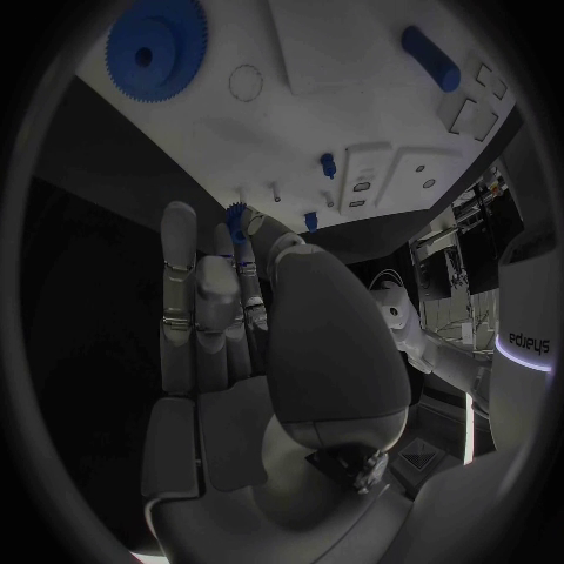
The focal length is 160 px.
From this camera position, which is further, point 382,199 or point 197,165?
point 382,199

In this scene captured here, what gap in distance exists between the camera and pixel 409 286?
1.089m

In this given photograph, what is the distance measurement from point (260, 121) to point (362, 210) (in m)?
0.213

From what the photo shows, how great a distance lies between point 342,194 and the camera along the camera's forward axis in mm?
194

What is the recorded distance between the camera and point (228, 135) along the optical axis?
0.354ft

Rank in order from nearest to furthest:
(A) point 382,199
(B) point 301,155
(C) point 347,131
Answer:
(C) point 347,131 → (B) point 301,155 → (A) point 382,199

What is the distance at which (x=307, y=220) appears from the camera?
243 millimetres

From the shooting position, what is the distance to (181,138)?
3.78 inches

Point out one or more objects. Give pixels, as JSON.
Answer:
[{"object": "small blue gear", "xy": [236, 219]}]

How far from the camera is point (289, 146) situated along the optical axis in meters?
0.129

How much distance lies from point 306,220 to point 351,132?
0.452 ft

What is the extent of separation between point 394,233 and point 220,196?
43.0 cm

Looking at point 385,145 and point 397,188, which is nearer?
point 385,145

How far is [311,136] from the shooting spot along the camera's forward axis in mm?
120

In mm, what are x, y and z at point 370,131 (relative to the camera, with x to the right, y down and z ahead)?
(88, -114, 109)

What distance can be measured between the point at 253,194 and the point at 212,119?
3.84 inches

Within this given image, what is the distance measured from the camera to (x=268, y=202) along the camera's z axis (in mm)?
206

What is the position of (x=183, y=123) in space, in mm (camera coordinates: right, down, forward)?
(-74, -98, 86)
